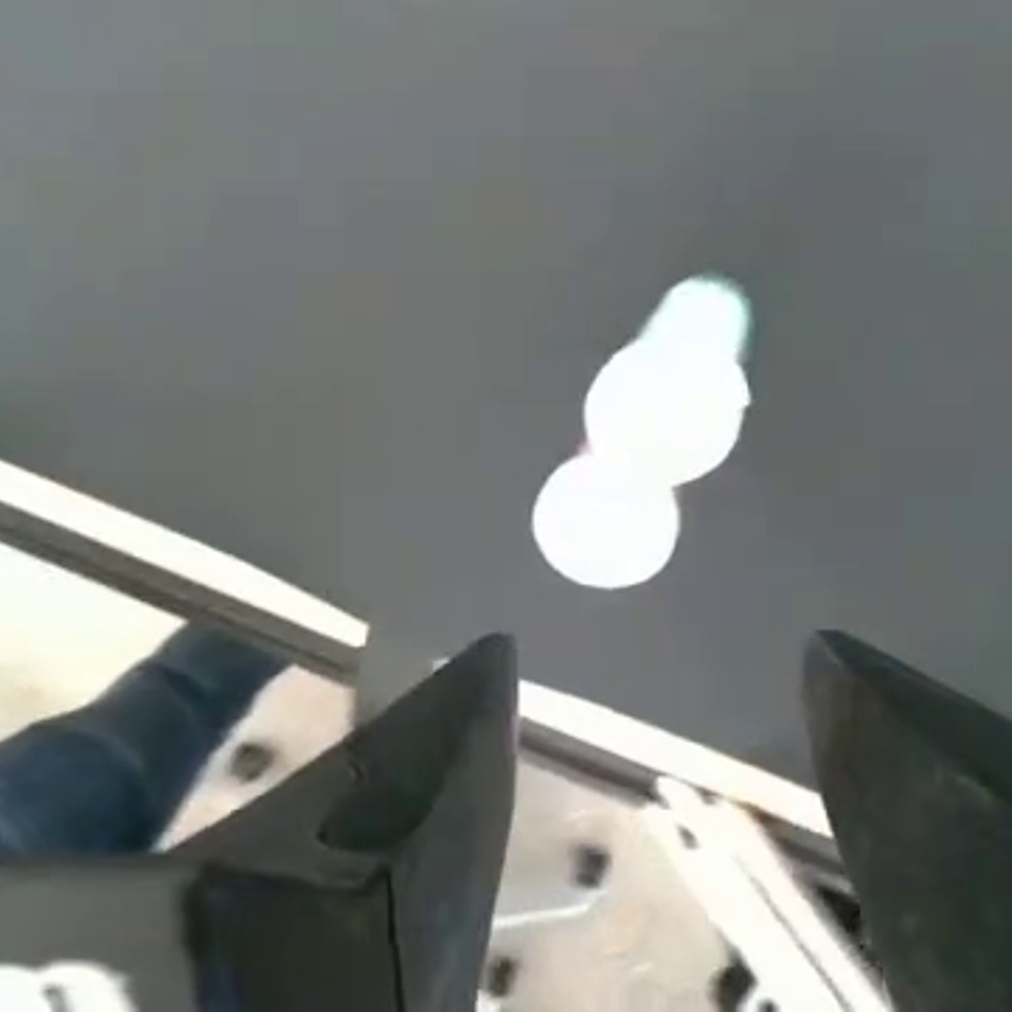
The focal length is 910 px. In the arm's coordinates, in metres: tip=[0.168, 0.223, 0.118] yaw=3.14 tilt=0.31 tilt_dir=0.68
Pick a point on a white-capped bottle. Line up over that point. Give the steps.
White-capped bottle: pixel (647, 448)
Spot straight below the gripper: (721, 423)
Gap right in the image ≈ -0.012 m
Gap up in the image ≈ -0.006 m
Image right, in the arm's axes = (cos(yaw), sin(yaw)) = (cos(3.14), sin(3.14)) = (-1.000, 0.002)
Image up, in the arm's axes = (-sin(yaw), cos(yaw)) = (-0.002, -1.000)
Move = gap right × image right + gap up × image up = -0.012 × (-1.000, 0.002) + (-0.006) × (-0.002, -1.000) = (0.012, 0.006) m
Target = tip + move = (0.168, 0.223) + (0.012, 0.006) = (0.180, 0.229) m
Distance to move = √(0.012² + 0.006²) = 0.013 m
Lined up already (within 0.02 m)? 0.013 < 0.02, so yes
